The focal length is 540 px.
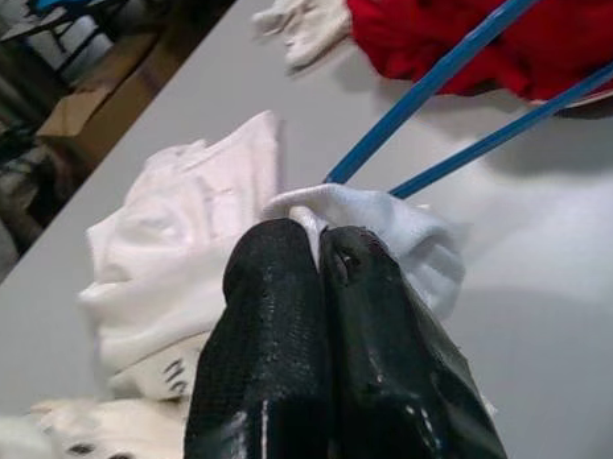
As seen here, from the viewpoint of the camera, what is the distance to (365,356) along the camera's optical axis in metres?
0.06

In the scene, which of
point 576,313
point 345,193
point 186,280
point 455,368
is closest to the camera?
point 455,368

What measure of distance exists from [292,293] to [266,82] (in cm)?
51.3

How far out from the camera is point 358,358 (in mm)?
63

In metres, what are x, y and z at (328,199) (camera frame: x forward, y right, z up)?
(0.102, 0.004, 0.006)

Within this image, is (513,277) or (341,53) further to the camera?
(341,53)

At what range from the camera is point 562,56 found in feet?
1.04

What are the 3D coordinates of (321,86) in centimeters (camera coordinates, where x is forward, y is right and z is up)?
(49.3, 1.4, 13.2)

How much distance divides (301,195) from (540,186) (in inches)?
9.49

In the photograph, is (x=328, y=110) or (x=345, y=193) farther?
(x=328, y=110)

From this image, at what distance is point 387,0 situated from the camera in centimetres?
38.3

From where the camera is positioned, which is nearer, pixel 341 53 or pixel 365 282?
pixel 365 282

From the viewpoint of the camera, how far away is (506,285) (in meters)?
0.28

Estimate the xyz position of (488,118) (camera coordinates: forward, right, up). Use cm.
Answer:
(35.9, 11.8, 7.3)

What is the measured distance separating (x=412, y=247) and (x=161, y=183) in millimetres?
408

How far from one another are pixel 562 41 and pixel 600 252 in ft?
0.41

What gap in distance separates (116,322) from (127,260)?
0.06 metres

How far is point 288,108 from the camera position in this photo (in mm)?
500

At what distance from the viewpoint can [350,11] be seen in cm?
42.7

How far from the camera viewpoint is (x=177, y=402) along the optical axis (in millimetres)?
305

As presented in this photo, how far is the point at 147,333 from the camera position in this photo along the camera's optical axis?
0.35 metres

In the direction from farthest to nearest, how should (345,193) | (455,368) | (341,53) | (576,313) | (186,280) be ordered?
(341,53) → (186,280) → (576,313) → (345,193) → (455,368)
